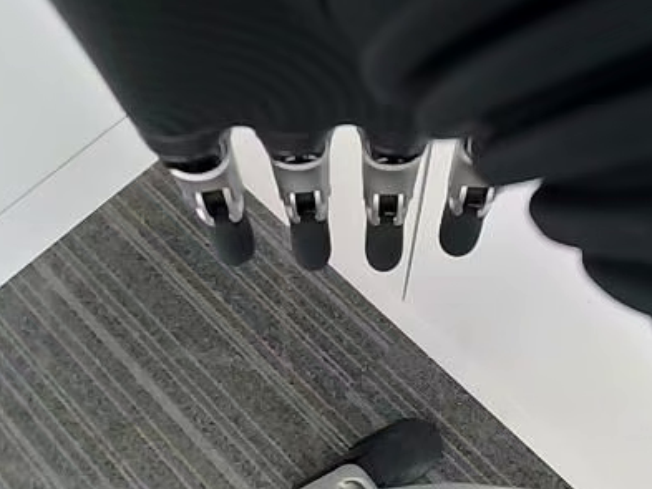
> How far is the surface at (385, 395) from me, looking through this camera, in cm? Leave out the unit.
58.8
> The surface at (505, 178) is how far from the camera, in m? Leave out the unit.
0.073
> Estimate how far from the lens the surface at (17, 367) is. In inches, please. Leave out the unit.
26.7
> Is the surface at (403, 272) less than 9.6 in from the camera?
No.
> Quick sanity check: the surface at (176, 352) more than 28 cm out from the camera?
Yes.
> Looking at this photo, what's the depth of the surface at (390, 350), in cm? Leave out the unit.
60.6
